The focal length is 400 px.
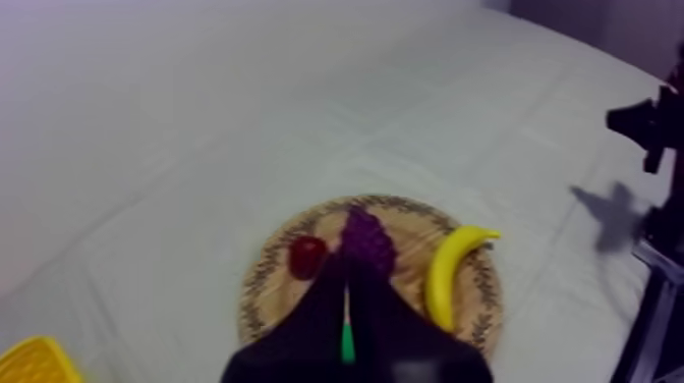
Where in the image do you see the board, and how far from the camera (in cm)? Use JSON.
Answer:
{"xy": [267, 287], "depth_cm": 51.3}

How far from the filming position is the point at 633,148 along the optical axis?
0.64m

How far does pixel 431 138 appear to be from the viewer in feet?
2.35

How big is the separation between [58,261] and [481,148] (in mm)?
799

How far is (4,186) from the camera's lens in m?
0.45

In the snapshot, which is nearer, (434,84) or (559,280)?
(559,280)

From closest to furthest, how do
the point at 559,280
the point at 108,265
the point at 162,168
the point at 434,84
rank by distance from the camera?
the point at 559,280 < the point at 108,265 < the point at 162,168 < the point at 434,84

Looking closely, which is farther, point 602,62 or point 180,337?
point 602,62

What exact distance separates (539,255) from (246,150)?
21.75 inches

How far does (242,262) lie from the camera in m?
0.56

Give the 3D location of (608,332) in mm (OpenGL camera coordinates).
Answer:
(345, -178, -401)

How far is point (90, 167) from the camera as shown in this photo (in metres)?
0.57

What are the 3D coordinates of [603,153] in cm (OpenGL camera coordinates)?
(50.3, 8.0, -63.4)

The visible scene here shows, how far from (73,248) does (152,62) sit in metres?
0.36

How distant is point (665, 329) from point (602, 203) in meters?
0.24

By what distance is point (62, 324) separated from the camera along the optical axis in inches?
18.77

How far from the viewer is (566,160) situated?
24.89 inches

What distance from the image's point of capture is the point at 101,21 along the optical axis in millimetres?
483

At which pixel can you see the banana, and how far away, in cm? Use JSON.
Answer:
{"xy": [449, 275], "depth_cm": 45.4}
